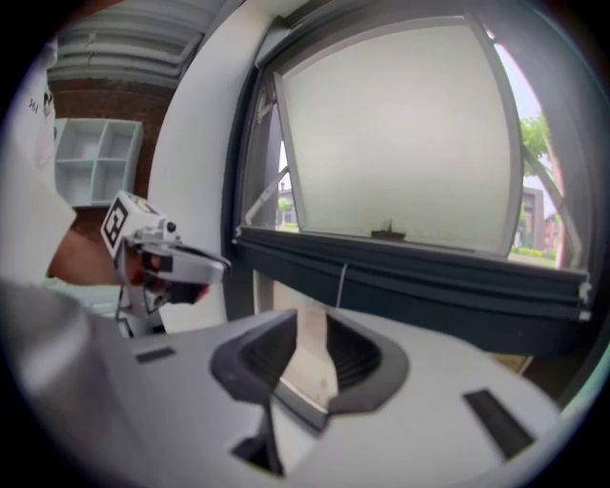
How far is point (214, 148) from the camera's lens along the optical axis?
0.407 metres

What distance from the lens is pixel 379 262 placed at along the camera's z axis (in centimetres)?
18.2

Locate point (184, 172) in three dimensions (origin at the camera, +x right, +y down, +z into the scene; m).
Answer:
(-0.398, -0.216, 0.347)

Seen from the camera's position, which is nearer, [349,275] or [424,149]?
[349,275]

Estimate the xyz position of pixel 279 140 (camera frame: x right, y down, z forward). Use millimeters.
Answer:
(-138, -472, 589)

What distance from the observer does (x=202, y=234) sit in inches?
16.79

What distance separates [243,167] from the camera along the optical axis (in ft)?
1.411

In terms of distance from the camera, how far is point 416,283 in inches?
5.93

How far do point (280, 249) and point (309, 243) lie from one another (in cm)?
8.7

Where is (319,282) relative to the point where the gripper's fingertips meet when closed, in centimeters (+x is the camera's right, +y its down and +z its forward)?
(2.6, 2.3, 14.7)

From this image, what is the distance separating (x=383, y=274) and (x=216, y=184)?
56.0 centimetres

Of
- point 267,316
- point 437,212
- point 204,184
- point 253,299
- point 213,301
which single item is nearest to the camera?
point 267,316

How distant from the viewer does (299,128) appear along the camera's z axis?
520 millimetres

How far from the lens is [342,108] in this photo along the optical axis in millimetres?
389

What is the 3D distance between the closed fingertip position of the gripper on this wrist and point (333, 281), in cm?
13.6

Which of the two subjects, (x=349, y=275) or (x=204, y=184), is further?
(x=204, y=184)

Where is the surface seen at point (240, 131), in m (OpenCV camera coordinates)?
(-0.254, -0.408, 0.427)

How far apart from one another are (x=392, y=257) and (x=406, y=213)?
334 mm

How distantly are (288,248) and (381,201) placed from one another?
1.175ft

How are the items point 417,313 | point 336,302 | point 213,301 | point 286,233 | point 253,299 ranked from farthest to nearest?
point 253,299
point 213,301
point 286,233
point 336,302
point 417,313

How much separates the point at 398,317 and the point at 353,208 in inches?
16.76

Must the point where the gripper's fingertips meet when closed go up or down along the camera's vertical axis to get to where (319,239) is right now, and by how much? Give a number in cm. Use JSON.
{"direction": "up", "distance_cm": 5.5}

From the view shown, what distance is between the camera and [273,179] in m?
0.604

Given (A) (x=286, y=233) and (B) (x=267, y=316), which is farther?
(A) (x=286, y=233)

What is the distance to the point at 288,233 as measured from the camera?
29.7 centimetres

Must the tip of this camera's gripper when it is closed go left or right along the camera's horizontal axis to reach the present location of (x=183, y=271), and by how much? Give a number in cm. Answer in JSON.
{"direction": "left", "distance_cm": 12.2}

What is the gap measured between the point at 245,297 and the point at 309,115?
79.3 cm
